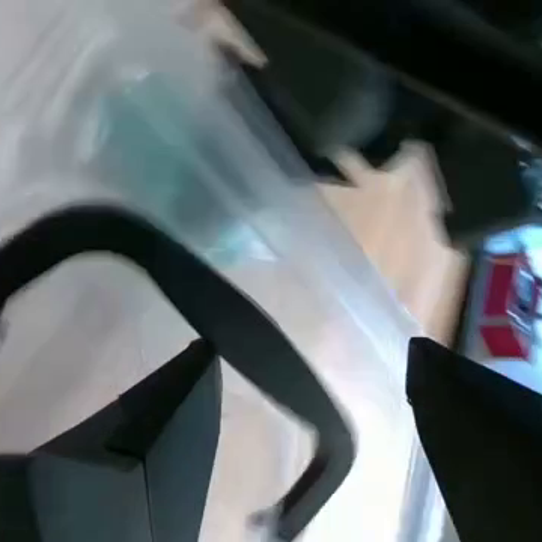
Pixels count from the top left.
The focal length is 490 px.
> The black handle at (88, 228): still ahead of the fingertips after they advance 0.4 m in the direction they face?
no
